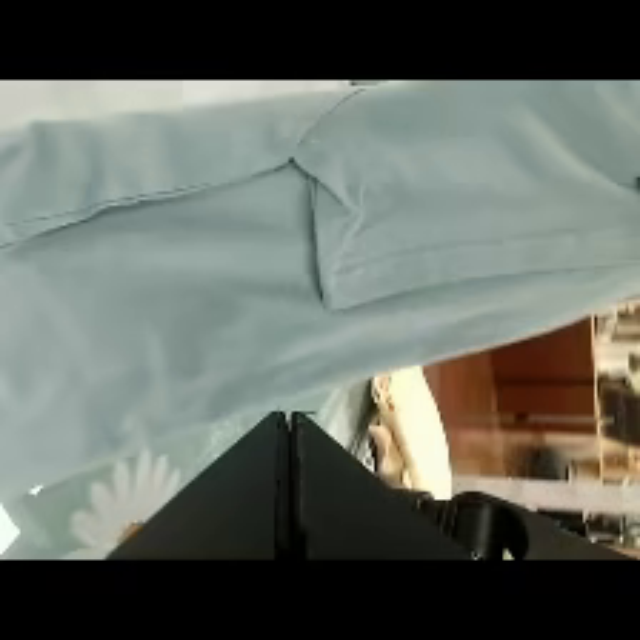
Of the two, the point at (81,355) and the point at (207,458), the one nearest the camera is the point at (81,355).
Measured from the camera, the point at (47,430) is 0.344 metres away.
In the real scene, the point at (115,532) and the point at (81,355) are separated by 0.108 metres, point to point.
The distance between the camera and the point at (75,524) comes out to 0.363 metres.
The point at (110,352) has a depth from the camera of 0.374 metres.
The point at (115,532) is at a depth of 0.392 metres.
